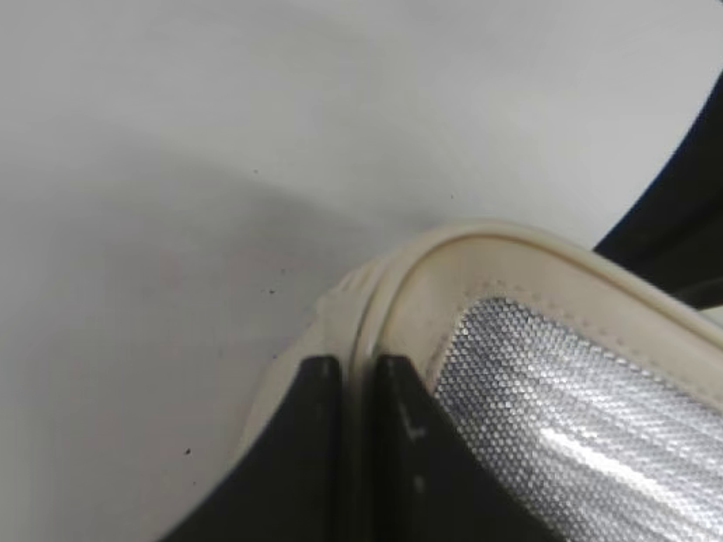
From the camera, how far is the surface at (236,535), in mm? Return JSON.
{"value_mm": 71}
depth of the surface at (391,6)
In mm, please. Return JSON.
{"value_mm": 301}
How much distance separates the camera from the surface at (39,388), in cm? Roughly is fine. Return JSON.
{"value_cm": 24}
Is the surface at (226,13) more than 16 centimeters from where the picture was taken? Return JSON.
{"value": true}
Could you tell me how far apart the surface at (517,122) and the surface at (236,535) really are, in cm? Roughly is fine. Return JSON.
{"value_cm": 26}
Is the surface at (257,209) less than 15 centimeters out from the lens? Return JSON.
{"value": false}
